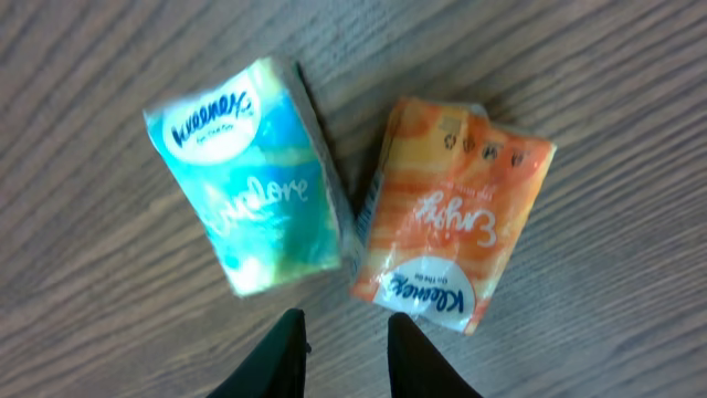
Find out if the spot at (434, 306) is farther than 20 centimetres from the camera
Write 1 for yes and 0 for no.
0
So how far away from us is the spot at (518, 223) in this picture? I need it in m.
0.117 metres.
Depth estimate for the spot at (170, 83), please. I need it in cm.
Roughly 14.0 centimetres from the viewpoint.
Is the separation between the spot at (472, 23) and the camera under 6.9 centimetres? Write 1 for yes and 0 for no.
0
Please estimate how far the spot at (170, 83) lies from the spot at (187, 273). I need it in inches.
The distance is about 3.3 inches.
